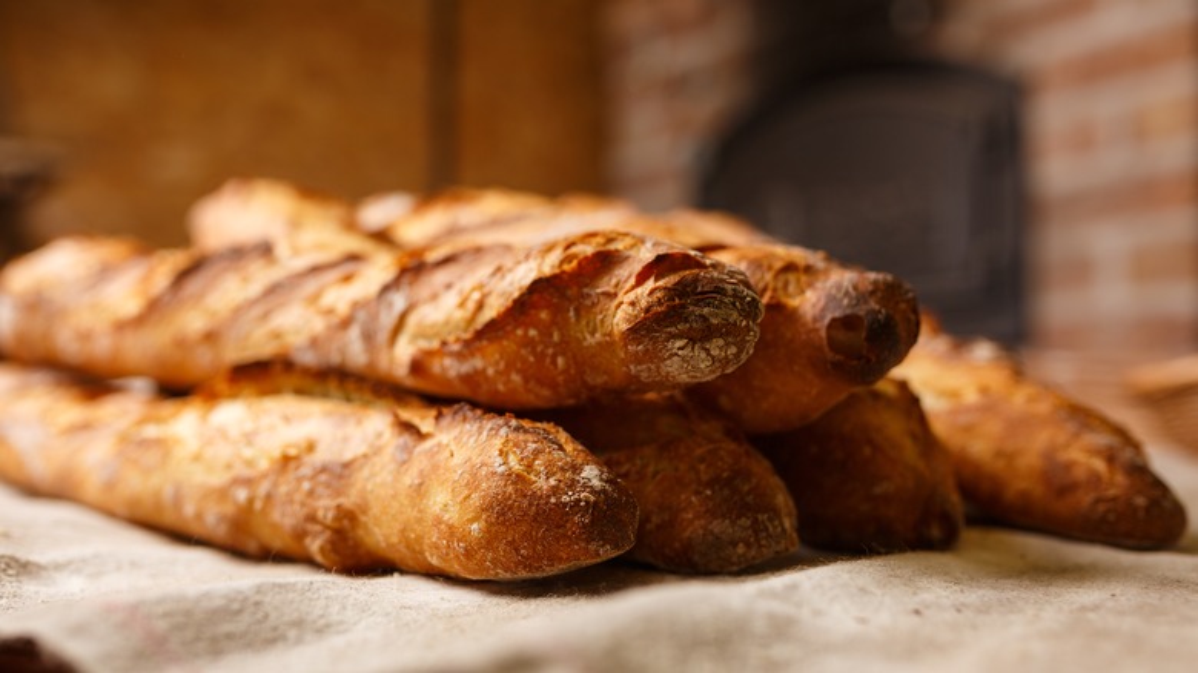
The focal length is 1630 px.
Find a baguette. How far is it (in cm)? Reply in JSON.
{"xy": [793, 285], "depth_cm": 71.0}
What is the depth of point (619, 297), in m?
0.669
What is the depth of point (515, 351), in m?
0.689
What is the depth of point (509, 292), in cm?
69.3
